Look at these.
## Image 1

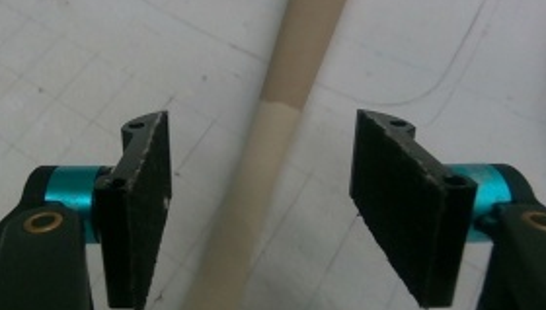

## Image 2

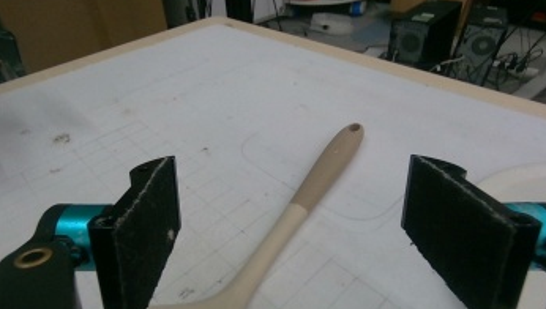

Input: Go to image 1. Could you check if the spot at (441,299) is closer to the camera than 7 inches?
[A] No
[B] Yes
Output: B
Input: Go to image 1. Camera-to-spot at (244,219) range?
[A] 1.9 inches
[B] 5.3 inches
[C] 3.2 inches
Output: B
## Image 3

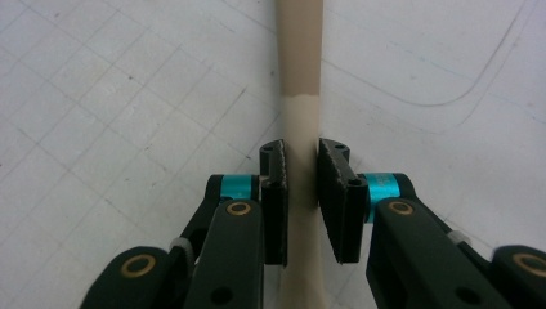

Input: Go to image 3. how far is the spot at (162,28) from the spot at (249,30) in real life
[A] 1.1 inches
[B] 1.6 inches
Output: B
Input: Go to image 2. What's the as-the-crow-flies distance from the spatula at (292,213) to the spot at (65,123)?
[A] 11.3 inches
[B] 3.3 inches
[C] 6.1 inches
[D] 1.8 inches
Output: A
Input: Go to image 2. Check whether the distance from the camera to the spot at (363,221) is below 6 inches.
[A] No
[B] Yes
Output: A
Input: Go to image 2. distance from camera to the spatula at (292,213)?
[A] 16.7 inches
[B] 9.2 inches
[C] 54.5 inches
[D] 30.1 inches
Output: B
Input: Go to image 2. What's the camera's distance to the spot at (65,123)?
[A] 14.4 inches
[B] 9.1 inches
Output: A
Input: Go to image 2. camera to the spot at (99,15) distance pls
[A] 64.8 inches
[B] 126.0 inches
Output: A
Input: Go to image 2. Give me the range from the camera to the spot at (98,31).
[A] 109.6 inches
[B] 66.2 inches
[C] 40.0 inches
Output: B
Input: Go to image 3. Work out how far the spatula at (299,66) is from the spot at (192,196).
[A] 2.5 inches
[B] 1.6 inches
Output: A
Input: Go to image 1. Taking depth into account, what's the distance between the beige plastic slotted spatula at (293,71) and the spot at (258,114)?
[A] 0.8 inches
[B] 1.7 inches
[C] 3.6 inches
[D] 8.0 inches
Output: A
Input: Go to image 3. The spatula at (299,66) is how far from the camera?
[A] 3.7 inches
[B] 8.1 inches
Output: A
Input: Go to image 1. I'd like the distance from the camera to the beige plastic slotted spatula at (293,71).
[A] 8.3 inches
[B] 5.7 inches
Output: B
